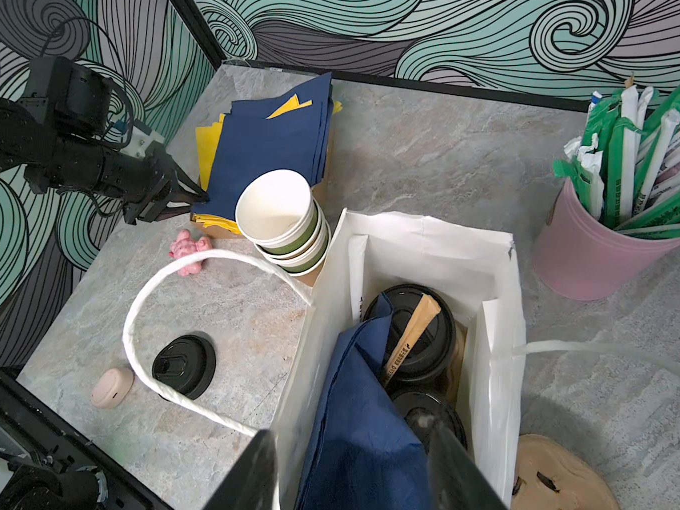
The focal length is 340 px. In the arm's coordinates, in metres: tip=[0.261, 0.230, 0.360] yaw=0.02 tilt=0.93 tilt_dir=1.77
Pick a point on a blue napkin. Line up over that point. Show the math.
Blue napkin: at (364, 506)
Where the gripper would land: (416, 432)
Error right in the image ≈ -0.028 m
Error up in the image ≈ -0.040 m
Image right, in the arm's axes = (cos(yaw), sin(yaw)) = (cos(0.02), sin(0.02)) = (1.000, 0.020)
Image up, in the arm's axes = (-sin(yaw), cos(yaw)) = (-0.020, 1.000)
Move = error right × image right + error up × image up = -0.028 × (1.000, 0.020) + (-0.040) × (-0.020, 1.000) = (-0.027, -0.041) m
Goal = tip + move = (0.261, 0.230) + (-0.027, -0.041) = (0.234, 0.189) m
Length of the move = √((-0.027)² + (-0.041)²) = 0.049 m
Lined up before the move (within 0.02 m)? 0.049 ≥ 0.02, so no
